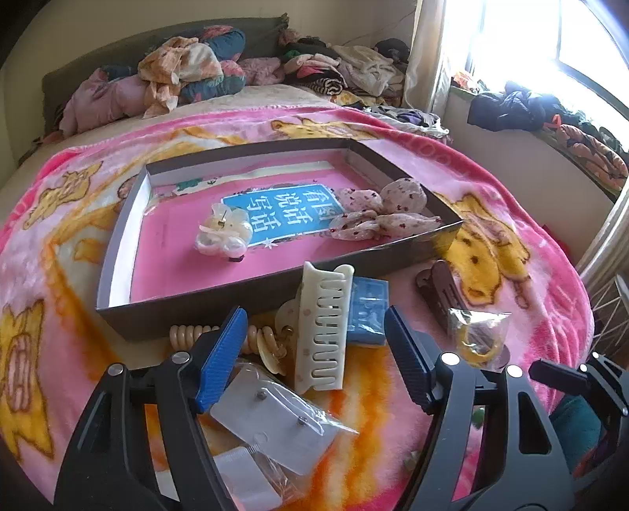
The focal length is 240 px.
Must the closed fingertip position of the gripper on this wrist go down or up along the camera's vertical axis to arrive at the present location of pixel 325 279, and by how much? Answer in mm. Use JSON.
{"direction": "up", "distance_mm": 20}

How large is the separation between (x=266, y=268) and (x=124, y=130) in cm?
88.0

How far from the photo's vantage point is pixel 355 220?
0.698ft

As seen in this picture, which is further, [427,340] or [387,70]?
[387,70]

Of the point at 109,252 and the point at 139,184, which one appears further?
the point at 139,184

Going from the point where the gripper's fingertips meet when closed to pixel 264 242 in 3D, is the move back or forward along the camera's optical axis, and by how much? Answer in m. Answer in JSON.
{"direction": "forward", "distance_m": 0.077}

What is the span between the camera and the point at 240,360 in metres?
0.120

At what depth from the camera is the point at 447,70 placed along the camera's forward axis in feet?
3.894

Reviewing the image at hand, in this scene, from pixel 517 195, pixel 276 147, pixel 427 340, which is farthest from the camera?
pixel 517 195

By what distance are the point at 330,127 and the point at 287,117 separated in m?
0.105

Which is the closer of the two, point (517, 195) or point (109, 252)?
point (109, 252)

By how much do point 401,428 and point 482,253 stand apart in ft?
0.686

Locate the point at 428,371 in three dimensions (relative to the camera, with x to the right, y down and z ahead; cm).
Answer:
(3.9, 4.1, 6.8)

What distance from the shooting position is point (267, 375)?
11.5 cm

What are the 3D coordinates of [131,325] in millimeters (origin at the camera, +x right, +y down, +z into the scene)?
(-114, 47, 115)

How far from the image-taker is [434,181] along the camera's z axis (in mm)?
353

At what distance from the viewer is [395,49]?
1419 millimetres

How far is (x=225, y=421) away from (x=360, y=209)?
20.7 centimetres

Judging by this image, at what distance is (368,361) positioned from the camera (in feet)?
0.479

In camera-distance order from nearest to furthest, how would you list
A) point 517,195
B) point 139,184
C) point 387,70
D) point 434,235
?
point 434,235, point 139,184, point 517,195, point 387,70

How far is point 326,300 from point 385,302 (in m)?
0.048

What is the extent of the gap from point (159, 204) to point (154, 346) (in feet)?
0.594

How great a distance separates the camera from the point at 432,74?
4.037 feet

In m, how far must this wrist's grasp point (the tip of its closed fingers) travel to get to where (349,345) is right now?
0.044

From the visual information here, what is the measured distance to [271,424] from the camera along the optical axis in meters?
0.099

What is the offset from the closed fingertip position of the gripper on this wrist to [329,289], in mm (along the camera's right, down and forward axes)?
(9, -14, -5)

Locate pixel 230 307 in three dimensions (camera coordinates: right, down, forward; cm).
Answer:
(-5.1, 3.5, 14.0)
